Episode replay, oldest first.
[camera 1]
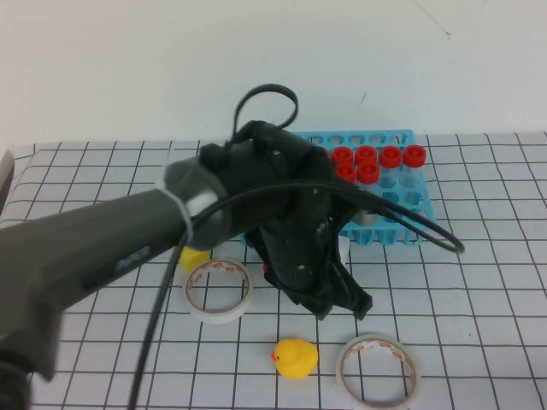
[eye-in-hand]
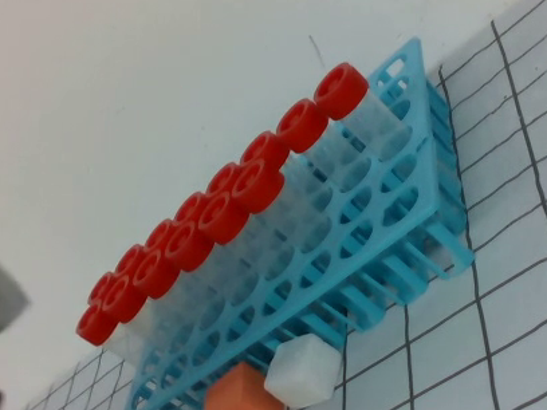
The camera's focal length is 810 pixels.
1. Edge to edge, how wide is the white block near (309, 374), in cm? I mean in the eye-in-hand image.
I'd say 3.8 cm.
